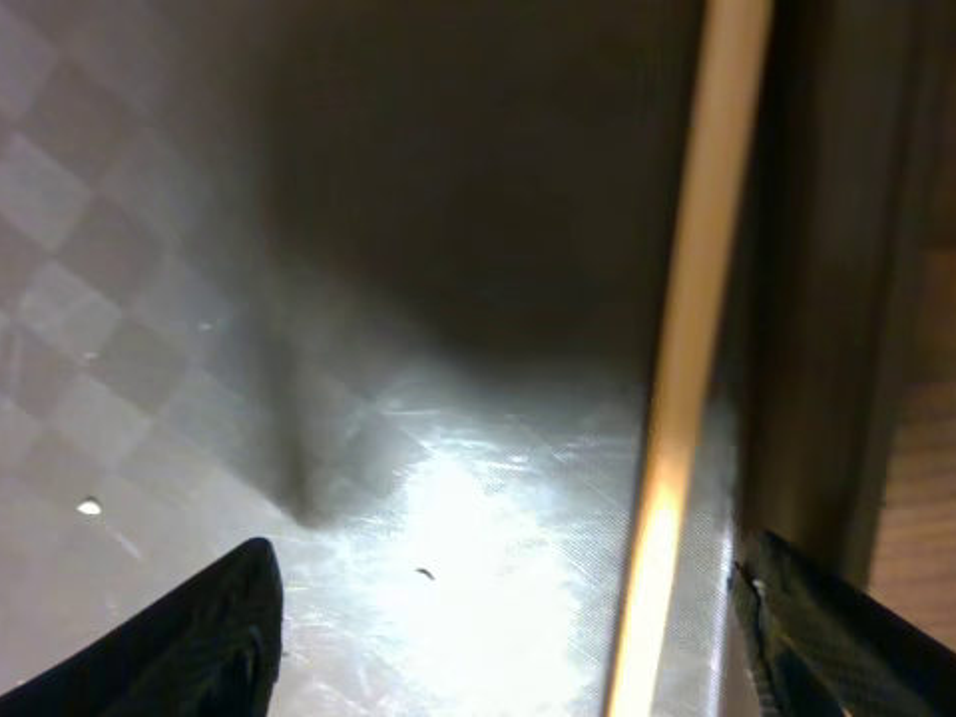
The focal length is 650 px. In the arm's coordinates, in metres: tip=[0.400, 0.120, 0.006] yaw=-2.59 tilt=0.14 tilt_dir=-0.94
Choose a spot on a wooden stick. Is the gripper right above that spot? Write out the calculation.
Wooden stick: at (644, 620)
Spot straight below the gripper: (498, 539)
Offset right in the picture ≈ 0.026 m
Offset up in the picture ≈ -0.015 m
Picture right, in the arm's axes = (cos(yaw), sin(yaw)) = (cos(-2.59), sin(-2.59)) = (-0.852, -0.524)
Picture up, in the arm's axes = (-sin(yaw), cos(yaw)) = (0.524, -0.852)
Move = offset right × picture right + offset up × picture up = 0.026 × (-0.852, -0.524) + (-0.015) × (0.524, -0.852) = (-0.030, -0.001) m
New position = tip + move = (0.400, 0.120) + (-0.030, -0.001) = (0.370, 0.119) m
Length of the move = √((-0.030)² + (-0.001)²) = 0.030 m
Lined up (within 0.02 m)? 0.030 ≥ 0.02, so no
